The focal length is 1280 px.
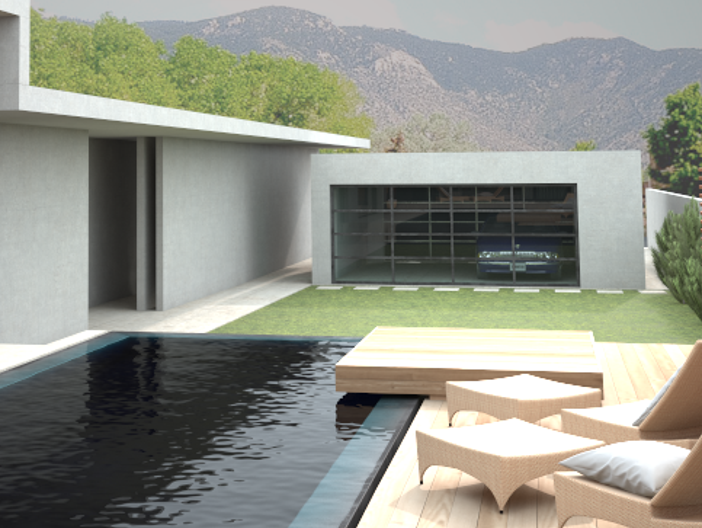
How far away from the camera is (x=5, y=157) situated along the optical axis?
15.4 m

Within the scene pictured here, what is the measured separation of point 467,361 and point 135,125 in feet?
25.6

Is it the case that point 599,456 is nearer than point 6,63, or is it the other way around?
point 599,456

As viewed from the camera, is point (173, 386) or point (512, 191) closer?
point (173, 386)

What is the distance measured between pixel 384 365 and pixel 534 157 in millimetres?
17390

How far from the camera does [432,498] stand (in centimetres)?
725

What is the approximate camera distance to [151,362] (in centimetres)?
1204

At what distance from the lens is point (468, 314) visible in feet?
72.1

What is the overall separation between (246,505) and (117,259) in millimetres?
17636

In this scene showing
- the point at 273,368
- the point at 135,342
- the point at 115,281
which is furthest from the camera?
the point at 115,281

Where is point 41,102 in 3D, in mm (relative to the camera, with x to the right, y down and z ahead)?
(-3118, -1596, 12706)

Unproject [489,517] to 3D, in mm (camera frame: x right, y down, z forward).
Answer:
(683, 1251, 6889)

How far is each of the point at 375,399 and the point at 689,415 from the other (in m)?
3.08

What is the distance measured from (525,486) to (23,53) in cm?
703

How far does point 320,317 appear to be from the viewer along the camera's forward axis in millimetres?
21430

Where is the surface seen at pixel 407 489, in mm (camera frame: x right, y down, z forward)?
(298, 1215, 7430)

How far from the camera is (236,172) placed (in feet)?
89.8

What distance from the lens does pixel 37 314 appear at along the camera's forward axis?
16.6 metres

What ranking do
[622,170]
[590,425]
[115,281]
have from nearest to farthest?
[590,425] → [115,281] → [622,170]

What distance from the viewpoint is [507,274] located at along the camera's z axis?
90.0 ft

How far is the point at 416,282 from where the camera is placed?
27.7m

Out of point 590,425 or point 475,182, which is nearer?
point 590,425

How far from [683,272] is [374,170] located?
7.64 metres
